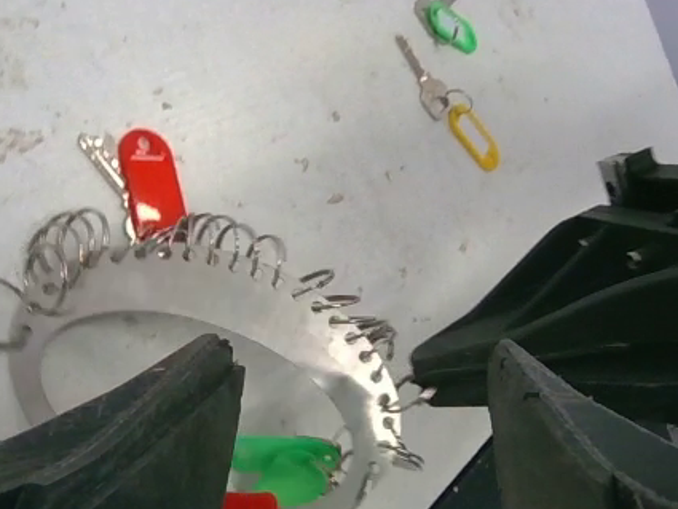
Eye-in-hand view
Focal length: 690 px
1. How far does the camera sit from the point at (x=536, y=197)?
46.2 cm
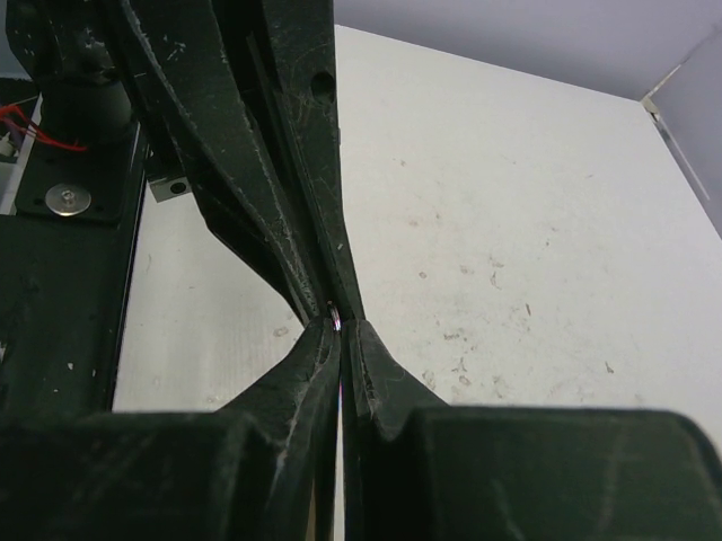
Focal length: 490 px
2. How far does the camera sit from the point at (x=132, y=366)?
31.7 cm
